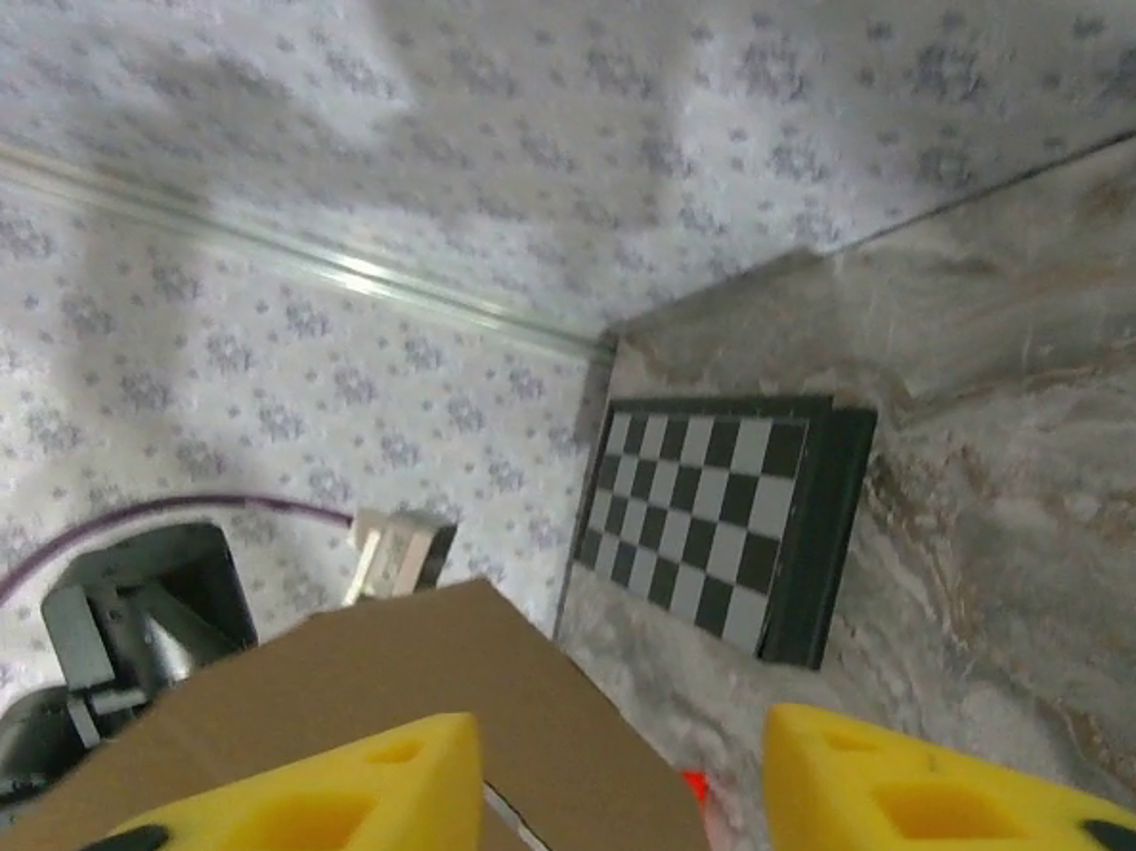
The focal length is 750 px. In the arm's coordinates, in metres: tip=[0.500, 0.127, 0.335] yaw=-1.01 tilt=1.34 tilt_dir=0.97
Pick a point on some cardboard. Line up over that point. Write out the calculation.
Cardboard: at (201, 741)
Going straight down, the gripper lands: right of the image
Error right in the image ≈ -0.062 m
Error up in the image ≈ 0.011 m
Image right, in the arm's axes = (cos(yaw), sin(yaw)) = (cos(-1.01), sin(-1.01)) = (0.532, -0.847)
Image up, in the arm's axes = (-sin(yaw), cos(yaw)) = (0.847, 0.532)
Move = error right * image right + error up * image up = -0.062 * (0.532, -0.847) + 0.011 * (0.847, 0.532) = (-0.024, 0.058) m
New position = tip + move = (0.500, 0.127) + (-0.024, 0.058) = (0.476, 0.185) m
Distance to move = sqrt((-0.024)^2 + 0.058^2) = 0.063 m
Lined up to begin with (within 0.02 m)? 0.063 >= 0.02, so no
